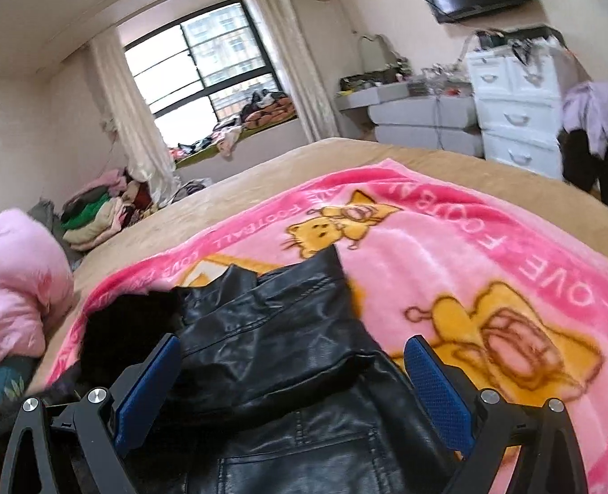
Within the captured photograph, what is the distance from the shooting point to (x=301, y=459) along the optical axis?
16.4 centimetres

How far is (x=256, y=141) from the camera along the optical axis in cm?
272.8

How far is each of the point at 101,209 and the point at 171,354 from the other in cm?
220.8

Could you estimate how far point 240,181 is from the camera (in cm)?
137.3

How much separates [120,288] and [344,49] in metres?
3.036

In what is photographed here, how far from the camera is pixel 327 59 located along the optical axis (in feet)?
8.041

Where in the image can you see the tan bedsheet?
(341, 160)

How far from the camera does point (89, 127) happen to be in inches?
82.86

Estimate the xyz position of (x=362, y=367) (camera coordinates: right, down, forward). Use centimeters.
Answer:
(5.1, 10.3, 21.8)

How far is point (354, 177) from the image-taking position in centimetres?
67.4

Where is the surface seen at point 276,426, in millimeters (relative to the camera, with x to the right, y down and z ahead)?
(-23, 155, 202)

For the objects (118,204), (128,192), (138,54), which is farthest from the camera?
(138,54)

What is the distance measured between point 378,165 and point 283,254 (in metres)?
0.398

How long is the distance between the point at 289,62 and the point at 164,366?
9.589 ft

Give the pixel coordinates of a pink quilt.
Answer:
[14, 281]

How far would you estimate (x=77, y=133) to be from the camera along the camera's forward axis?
2.072m

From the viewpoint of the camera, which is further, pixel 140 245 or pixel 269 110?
pixel 269 110

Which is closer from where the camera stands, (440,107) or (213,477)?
(213,477)

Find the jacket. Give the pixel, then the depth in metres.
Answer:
[296,353], 0.244 metres

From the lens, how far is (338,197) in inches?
24.83
